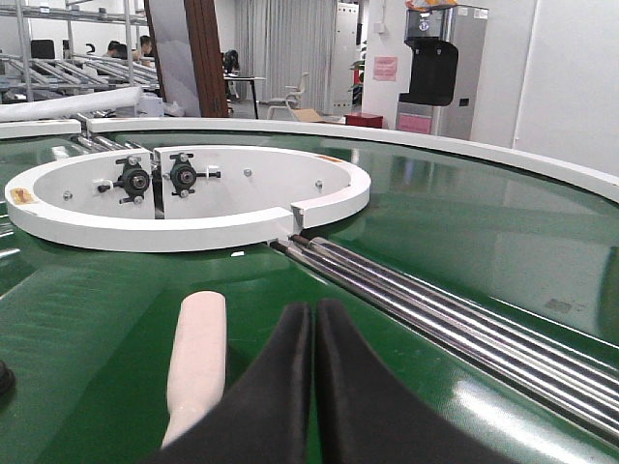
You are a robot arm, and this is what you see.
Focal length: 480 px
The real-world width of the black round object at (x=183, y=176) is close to 59 mm.
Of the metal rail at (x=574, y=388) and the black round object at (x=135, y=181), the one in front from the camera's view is the metal rail.
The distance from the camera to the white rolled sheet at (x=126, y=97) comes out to 1897 mm.
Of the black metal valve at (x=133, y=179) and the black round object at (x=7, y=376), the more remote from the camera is the black metal valve.
